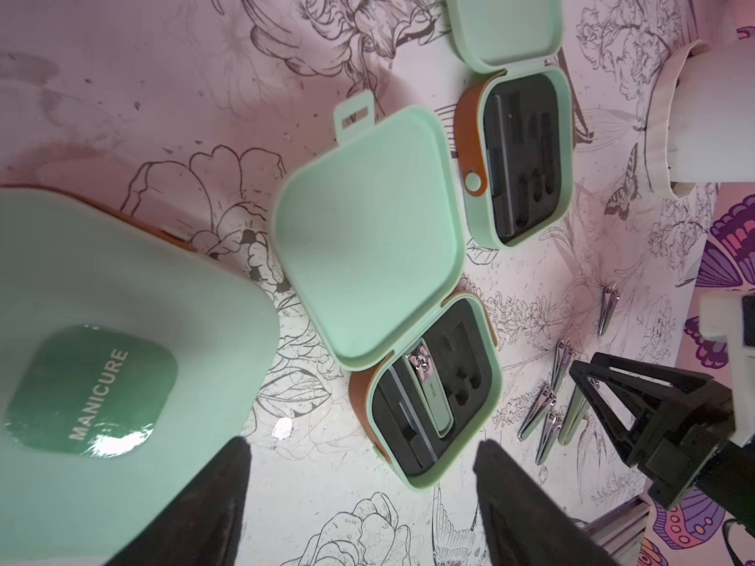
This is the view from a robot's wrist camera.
Q: Estimate the left/right move needed to align the gripper with the case at column 514, row 112. Give it in cm. Roughly is fine. Format: JSON Positive means right.
A: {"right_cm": 10}
Q: How far must the jaws travel forward to reach the level of the lid at column 366, row 228 in cm? Roughly is fine. Format: JSON
A: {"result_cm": 9}
Q: How much more forward travel do the fingers need to be level with the case at column 514, row 112 in cm? Roughly is fine. Format: JSON
A: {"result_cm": 18}
Q: Please report the up or down distance, in the wrist camera image, between the gripper's pointing line and the lid at column 366, row 228. Give it in cm. Roughly is fine. Format: JSON Positive means up.
A: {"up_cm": 4}
Q: Wrist camera view: which way, up or down, to aim the gripper at the case at column 514, row 112? Format: JSON
A: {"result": "up"}
